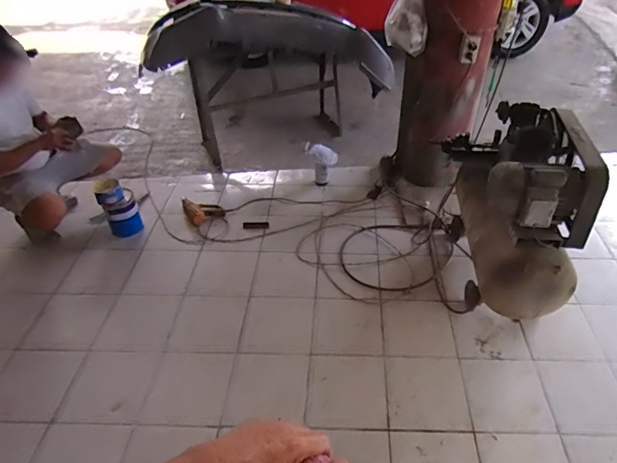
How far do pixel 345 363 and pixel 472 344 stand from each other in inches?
20.21

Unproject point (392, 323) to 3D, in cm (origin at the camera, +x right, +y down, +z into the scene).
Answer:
(35.6, 38.8, 183.9)

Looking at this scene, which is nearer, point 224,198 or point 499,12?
point 499,12

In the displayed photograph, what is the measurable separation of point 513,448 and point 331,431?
2.016 feet

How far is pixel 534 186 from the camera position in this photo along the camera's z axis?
1.421m

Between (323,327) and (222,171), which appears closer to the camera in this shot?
(323,327)

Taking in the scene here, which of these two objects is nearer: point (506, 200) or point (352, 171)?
point (506, 200)

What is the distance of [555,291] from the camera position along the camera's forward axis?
1.498 meters

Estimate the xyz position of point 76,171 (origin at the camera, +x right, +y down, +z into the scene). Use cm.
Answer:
(-115.3, -29.8, 230.1)

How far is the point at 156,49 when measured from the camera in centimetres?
244.3

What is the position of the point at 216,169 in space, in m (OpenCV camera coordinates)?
(-0.573, -0.389, 2.832)

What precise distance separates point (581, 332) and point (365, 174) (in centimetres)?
137.8

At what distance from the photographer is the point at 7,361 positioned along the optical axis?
5.898ft

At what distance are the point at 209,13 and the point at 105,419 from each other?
6.384 feet

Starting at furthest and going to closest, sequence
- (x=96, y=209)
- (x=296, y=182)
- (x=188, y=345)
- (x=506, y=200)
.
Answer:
(x=296, y=182) > (x=96, y=209) > (x=188, y=345) > (x=506, y=200)

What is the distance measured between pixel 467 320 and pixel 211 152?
187.1 centimetres

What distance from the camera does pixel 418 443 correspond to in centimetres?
147.0

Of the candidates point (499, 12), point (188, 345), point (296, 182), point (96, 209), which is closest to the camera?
point (188, 345)

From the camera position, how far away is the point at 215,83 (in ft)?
8.800

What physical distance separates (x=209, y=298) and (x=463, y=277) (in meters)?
1.166

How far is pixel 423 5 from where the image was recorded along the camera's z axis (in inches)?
79.97

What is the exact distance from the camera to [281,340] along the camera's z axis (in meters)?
1.768

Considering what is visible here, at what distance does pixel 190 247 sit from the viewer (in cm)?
224.9
